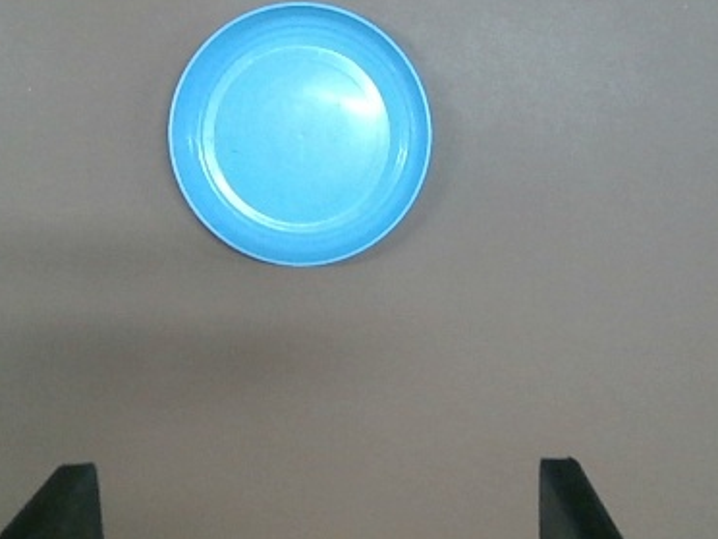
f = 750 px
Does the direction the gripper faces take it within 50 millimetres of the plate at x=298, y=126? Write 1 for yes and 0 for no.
0
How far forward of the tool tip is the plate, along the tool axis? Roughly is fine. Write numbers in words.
four hundred twenty-four millimetres
